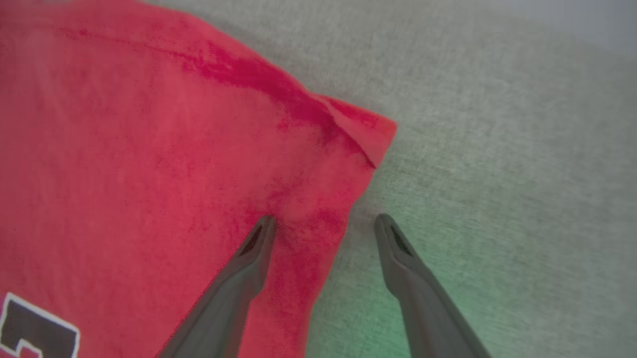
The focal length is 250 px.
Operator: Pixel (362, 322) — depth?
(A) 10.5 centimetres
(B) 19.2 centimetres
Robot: A
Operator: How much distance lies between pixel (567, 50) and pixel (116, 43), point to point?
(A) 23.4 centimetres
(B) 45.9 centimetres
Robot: A
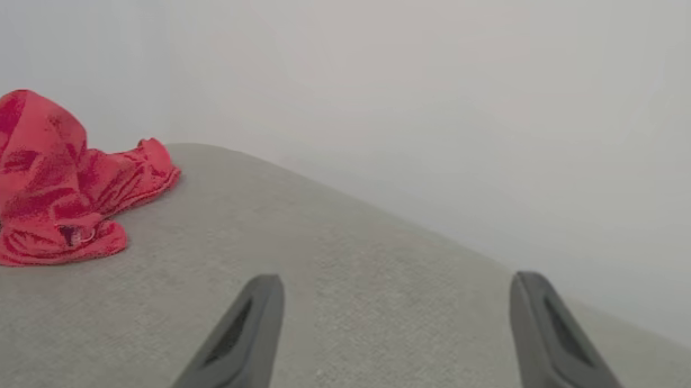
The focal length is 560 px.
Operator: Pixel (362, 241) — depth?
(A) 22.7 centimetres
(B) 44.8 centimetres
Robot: B
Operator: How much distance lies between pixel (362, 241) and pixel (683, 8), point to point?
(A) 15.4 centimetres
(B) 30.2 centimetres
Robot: B
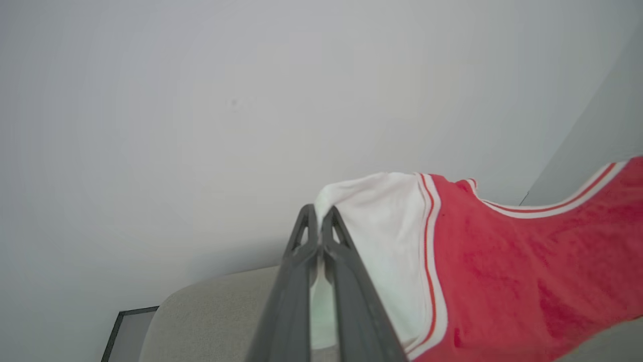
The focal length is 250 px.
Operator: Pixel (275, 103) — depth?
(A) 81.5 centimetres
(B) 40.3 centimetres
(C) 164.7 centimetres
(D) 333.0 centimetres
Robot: B
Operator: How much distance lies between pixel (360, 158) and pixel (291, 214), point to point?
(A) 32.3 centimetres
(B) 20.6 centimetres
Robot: B
